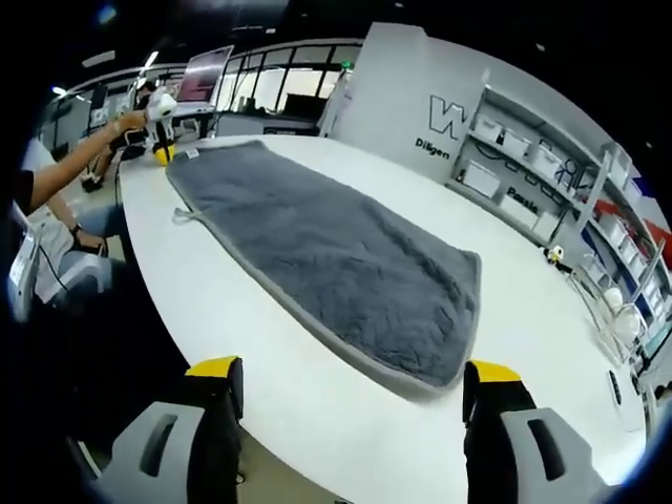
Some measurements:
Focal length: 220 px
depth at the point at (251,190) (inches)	14
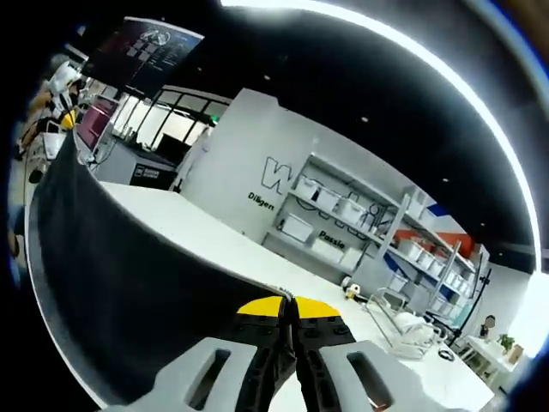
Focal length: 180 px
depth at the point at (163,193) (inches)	40
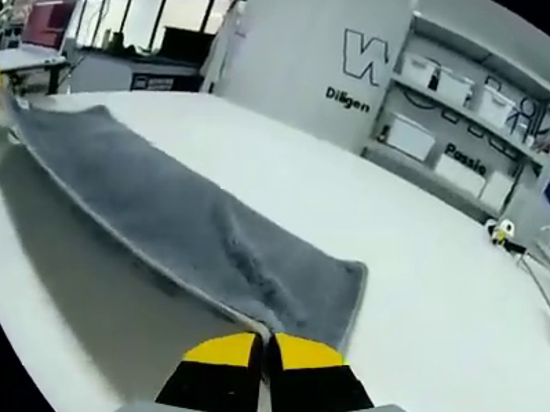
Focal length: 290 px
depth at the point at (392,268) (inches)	18
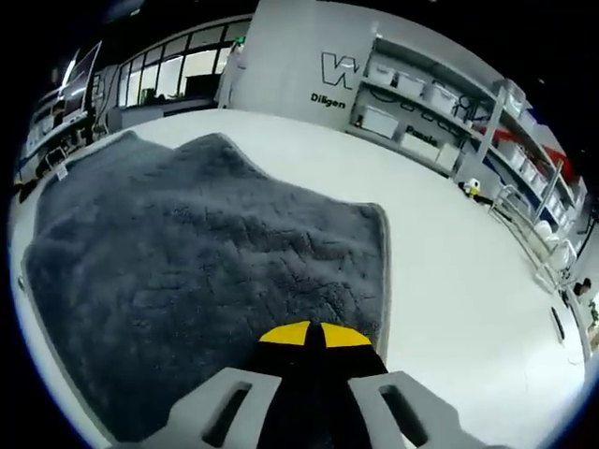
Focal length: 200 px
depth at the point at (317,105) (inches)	87
